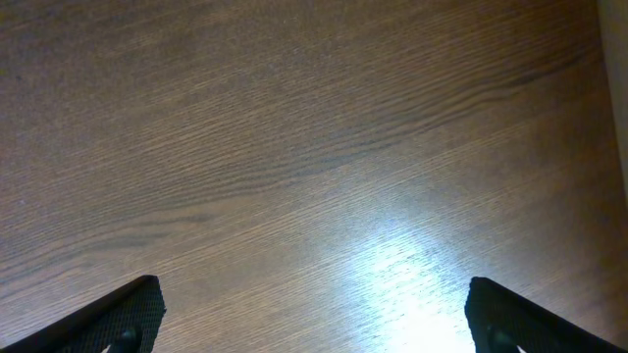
Between the spot at pixel (107, 19) and the spot at pixel (442, 252), how much farther out is the latter? Give it in millimetres. 69
Depth to the spot at pixel (76, 242), please. Give it in millimetres. 238
How far from the camera would you say the spot at pixel (468, 126) is? Give it in millimetres. 271
In this picture, how far from the camera is the spot at pixel (246, 239)? Give it in millimetres. 258
How far is the spot at pixel (133, 321) from where the picture was taken? Give it in millimetres. 80
